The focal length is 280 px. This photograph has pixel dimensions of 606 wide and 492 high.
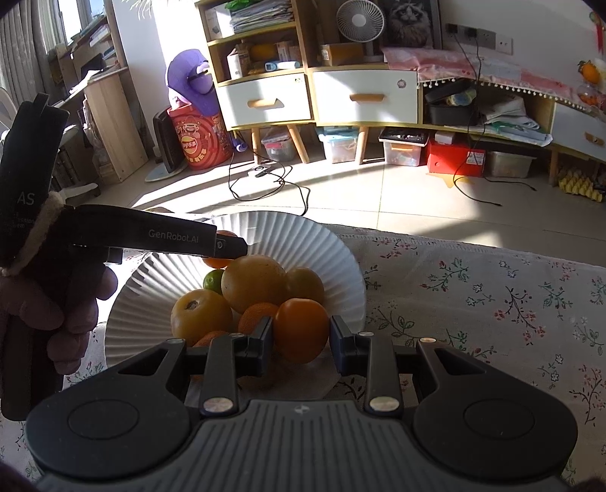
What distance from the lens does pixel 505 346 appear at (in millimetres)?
165

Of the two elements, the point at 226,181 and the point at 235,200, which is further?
the point at 226,181

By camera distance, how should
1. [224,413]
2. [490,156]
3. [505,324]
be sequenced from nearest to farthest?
[224,413] < [505,324] < [490,156]

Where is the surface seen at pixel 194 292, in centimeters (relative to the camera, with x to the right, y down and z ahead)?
(-8.2, 2.7, 20.7)

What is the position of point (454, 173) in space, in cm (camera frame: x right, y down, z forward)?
(58.1, -31.7, 91.5)

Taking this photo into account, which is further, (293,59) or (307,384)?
(293,59)

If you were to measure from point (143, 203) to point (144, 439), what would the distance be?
53.31 inches

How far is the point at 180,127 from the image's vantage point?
1142mm

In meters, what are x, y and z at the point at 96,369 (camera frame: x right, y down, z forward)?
(-0.191, 0.105, 0.197)

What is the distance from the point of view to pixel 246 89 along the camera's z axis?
0.918 m

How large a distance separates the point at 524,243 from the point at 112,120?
2.066 metres

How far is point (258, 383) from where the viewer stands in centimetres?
15.5

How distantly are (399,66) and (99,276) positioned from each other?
0.972m

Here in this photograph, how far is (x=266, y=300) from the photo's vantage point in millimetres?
191

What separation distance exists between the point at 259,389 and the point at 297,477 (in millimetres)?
129

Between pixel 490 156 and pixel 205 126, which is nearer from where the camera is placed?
pixel 490 156

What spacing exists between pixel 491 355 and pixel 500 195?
2.957 ft

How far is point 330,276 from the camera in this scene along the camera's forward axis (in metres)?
0.208

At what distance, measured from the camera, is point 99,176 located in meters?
1.462

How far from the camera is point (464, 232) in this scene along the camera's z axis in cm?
70.5

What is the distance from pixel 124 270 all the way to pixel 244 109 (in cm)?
91.9

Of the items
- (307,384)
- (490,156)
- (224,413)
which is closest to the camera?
(224,413)

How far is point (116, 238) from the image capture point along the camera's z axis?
4.16 inches
